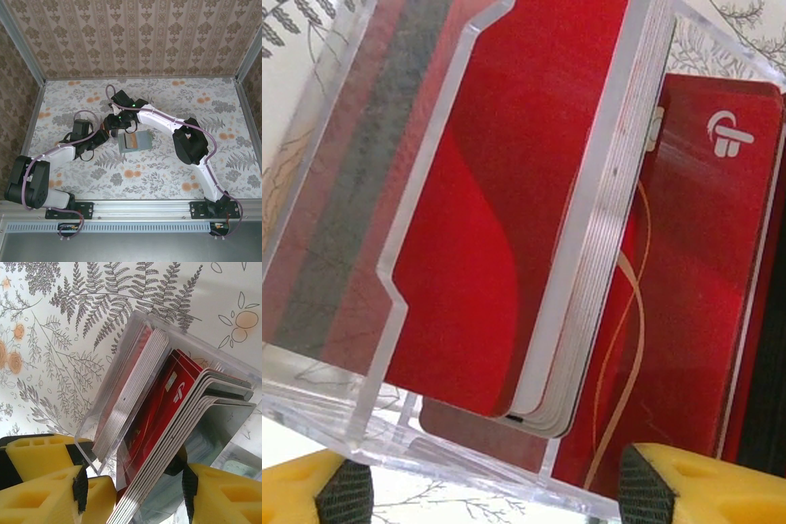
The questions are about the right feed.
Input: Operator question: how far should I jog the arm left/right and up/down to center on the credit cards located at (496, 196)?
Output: Left by 0 millimetres / up by 44 millimetres
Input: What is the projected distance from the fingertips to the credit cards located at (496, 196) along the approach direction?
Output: 21 millimetres
